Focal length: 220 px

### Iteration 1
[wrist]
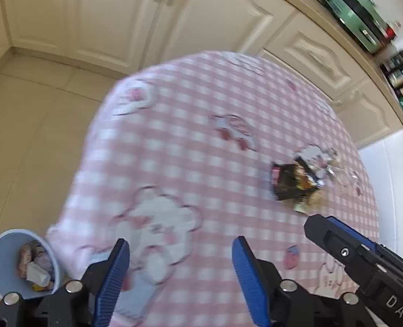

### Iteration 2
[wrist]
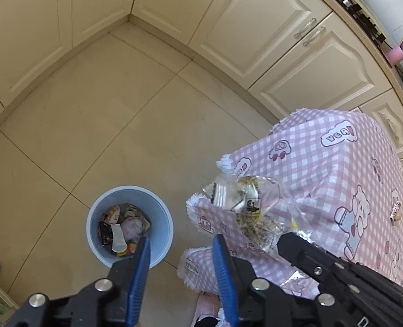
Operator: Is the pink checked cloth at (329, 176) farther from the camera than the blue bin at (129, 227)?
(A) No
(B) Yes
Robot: (A) No
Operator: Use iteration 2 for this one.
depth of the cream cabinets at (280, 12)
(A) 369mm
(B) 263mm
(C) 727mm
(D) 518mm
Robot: (C) 727mm
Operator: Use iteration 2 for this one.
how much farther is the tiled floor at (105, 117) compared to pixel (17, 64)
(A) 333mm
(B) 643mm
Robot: (A) 333mm
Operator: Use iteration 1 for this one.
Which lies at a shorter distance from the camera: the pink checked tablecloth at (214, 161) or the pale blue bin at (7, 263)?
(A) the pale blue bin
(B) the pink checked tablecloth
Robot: (B) the pink checked tablecloth
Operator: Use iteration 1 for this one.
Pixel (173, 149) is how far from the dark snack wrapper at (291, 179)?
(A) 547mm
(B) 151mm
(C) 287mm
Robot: (B) 151mm
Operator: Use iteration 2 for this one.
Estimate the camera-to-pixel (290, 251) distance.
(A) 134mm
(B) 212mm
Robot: (A) 134mm
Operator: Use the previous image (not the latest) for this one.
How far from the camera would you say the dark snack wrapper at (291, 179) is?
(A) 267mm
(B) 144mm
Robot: (A) 267mm
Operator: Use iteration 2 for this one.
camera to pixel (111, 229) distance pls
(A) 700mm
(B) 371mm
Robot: (A) 700mm
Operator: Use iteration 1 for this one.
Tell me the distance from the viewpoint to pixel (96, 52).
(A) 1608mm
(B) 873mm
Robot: (B) 873mm
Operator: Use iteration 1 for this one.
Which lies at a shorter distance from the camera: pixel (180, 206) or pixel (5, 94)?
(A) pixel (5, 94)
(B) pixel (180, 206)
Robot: (B) pixel (180, 206)
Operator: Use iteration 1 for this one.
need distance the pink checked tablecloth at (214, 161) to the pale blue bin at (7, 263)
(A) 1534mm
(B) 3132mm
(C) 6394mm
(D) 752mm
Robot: (D) 752mm
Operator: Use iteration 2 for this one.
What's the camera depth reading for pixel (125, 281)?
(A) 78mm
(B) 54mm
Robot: (A) 78mm
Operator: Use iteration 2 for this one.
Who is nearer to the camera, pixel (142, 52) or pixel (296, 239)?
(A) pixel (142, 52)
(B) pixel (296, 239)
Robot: (B) pixel (296, 239)
